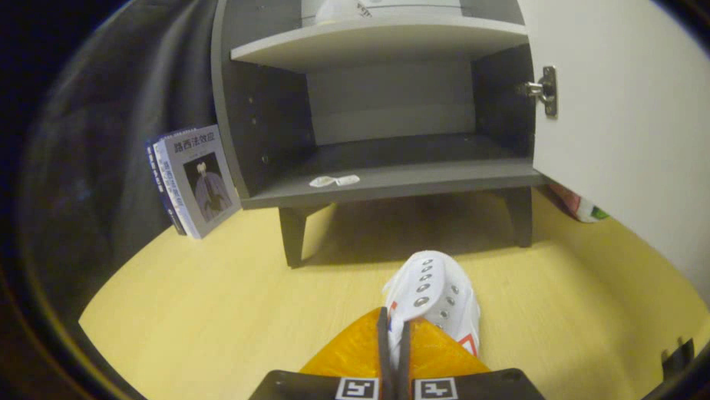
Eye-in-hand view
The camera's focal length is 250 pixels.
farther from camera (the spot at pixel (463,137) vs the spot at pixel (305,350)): The spot at pixel (463,137)
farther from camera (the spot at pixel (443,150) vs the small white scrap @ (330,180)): The spot at pixel (443,150)
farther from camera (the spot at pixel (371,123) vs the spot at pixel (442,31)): The spot at pixel (371,123)
